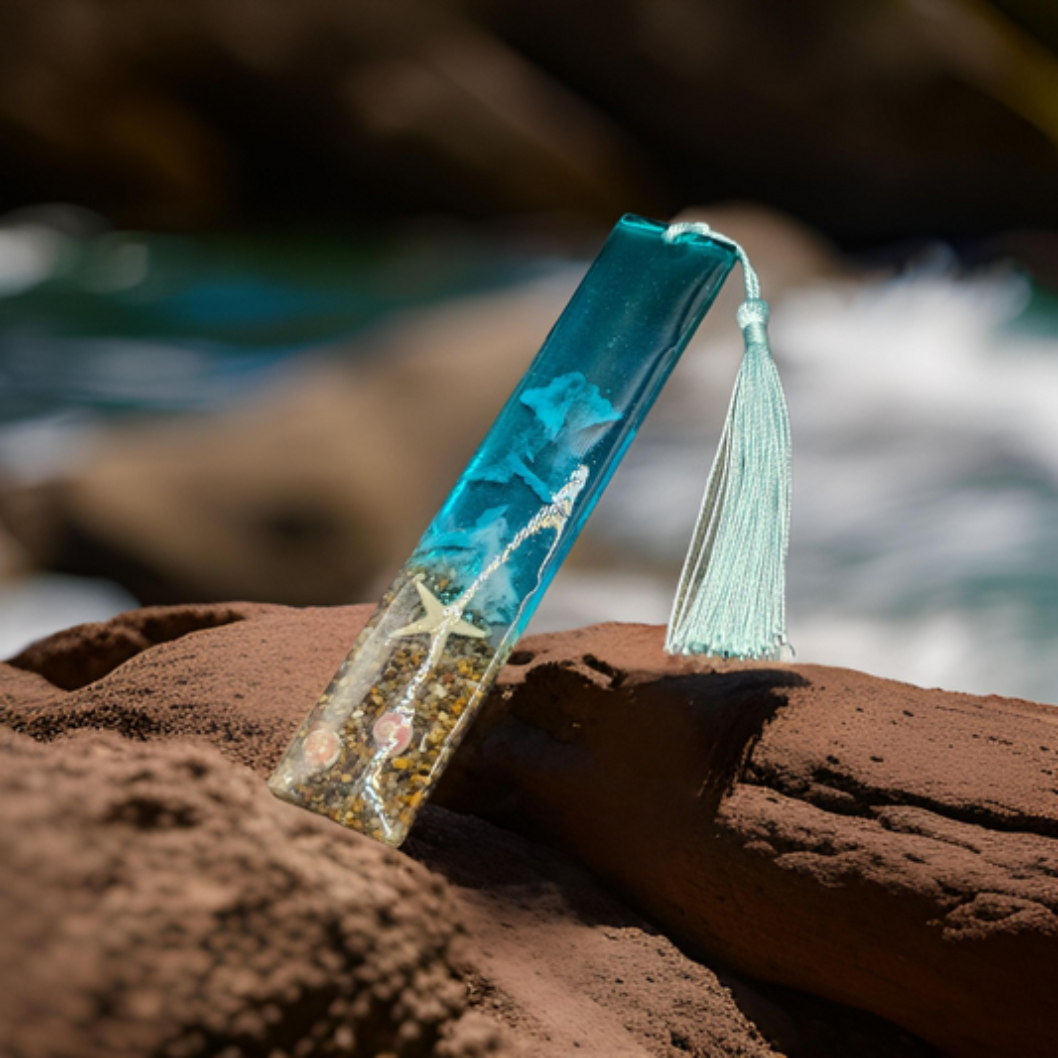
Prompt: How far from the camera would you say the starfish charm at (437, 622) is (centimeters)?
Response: Approx. 27.9 cm

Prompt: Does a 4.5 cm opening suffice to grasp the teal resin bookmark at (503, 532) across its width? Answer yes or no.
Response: Yes

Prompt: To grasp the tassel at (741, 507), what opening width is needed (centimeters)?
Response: Approx. 1.9 cm

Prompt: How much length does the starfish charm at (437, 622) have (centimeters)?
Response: Approx. 1.8 cm

